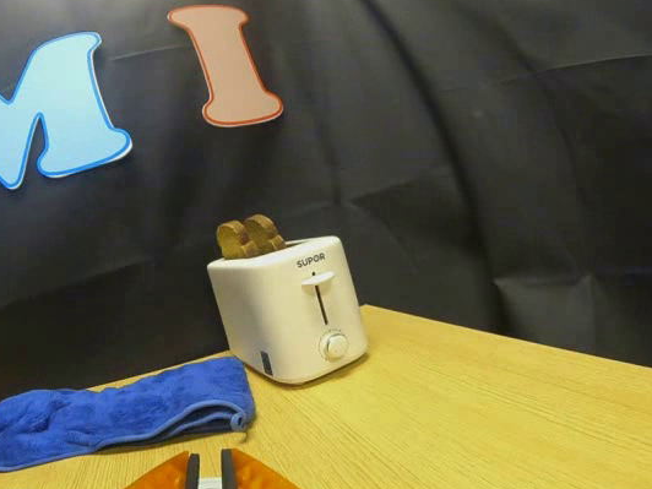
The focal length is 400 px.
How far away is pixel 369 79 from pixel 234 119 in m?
0.29

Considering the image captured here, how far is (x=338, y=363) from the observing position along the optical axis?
42.8 cm

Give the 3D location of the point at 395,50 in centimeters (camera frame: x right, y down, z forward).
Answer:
(16.5, -42.6, 68.2)

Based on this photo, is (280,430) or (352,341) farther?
(352,341)

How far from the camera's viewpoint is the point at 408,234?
2.406 ft

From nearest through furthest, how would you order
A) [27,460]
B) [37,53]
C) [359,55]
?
1. [27,460]
2. [37,53]
3. [359,55]

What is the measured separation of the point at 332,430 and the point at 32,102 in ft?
2.34

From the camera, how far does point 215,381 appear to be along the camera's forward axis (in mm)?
390

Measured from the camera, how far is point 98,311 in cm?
53.1

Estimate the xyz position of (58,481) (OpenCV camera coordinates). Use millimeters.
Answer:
(-228, 248, 232)

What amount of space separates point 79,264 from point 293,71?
0.61m

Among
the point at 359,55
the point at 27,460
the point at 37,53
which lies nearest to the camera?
the point at 27,460

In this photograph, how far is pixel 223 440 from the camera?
0.31 meters

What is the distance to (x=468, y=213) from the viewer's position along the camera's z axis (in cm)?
65.6

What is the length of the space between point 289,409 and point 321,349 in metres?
0.09

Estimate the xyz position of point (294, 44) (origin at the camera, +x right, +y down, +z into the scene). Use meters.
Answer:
(-0.032, -0.501, 0.769)

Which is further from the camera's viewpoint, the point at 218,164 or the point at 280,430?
the point at 218,164

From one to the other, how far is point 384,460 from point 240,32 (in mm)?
861

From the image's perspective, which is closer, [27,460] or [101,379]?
[27,460]

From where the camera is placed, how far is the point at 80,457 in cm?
28.2

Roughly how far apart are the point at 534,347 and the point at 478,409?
13.3cm

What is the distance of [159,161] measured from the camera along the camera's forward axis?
0.60m

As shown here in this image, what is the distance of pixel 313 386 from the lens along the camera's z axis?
1.336 feet
